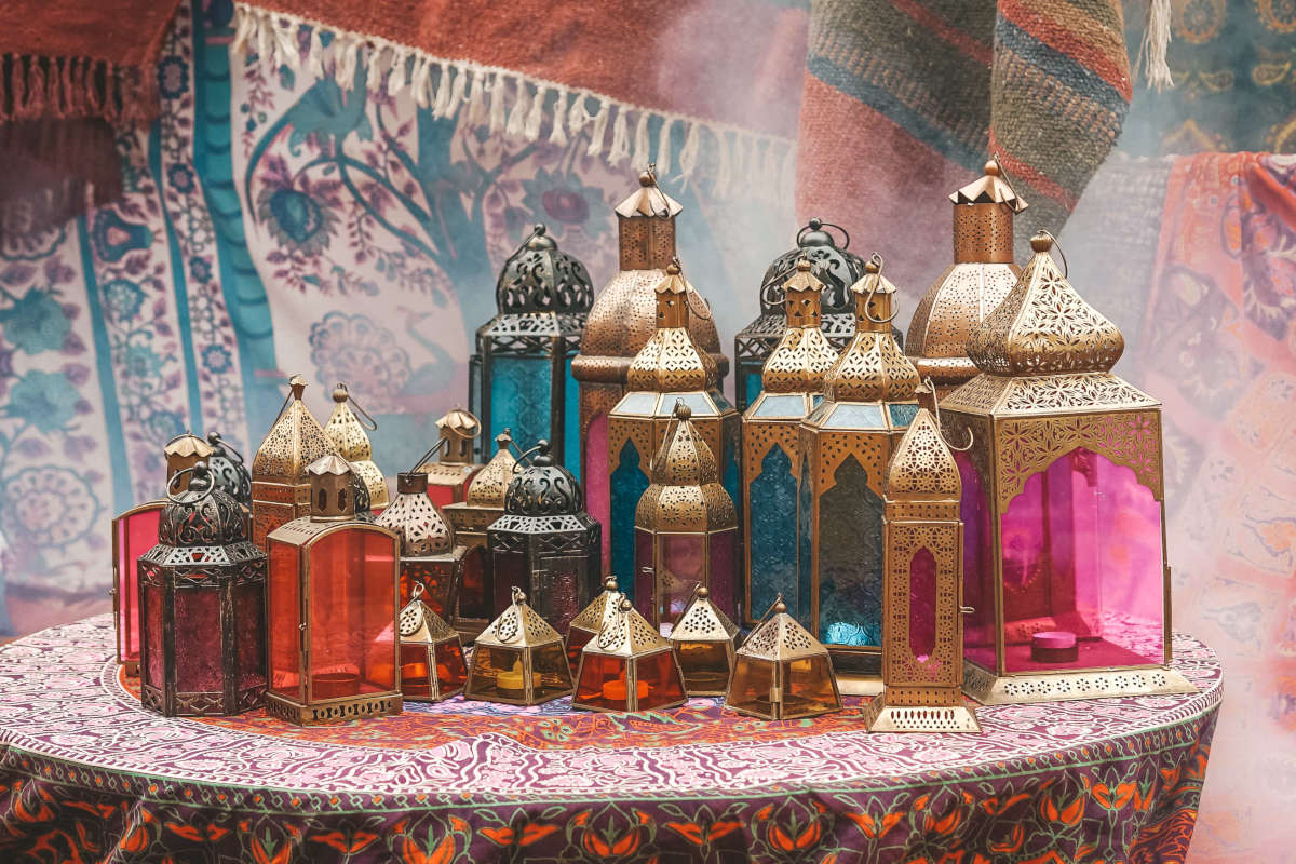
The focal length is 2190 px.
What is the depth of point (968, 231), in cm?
191.9
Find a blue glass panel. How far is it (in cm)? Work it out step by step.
Position in the image: (773, 534)
Opposite edges: (764, 611), (775, 444)
Span in the image = sqrt((775 - 764)^2 + (611 - 444)^2) = 167 px
Actual span: about 14.2 cm
Distance from the camera = focal length * actual span / span in the image = 2190 * 14.2 / 167 = 186.2 cm
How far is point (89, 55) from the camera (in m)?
2.495
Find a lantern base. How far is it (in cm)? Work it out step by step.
Position in the image: (1071, 684)
Opposite edges: (963, 687), (1191, 684)
Span in the image = sqrt((1191 - 963)^2 + (687 - 684)^2) = 228 px
Actual span: about 18.2 cm
Distance from the camera = focal length * actual span / span in the image = 2190 * 18.2 / 228 = 174.8 cm
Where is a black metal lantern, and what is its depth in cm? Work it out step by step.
Position in the image: (532, 349)
Opposite edges: (527, 440), (540, 225)
Span in the image = sqrt((540 - 527)^2 + (440 - 225)^2) = 215 px
Actual span: about 20.8 cm
Distance from the camera = focal length * actual span / span in the image = 2190 * 20.8 / 215 = 211.9 cm
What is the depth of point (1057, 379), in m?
1.738
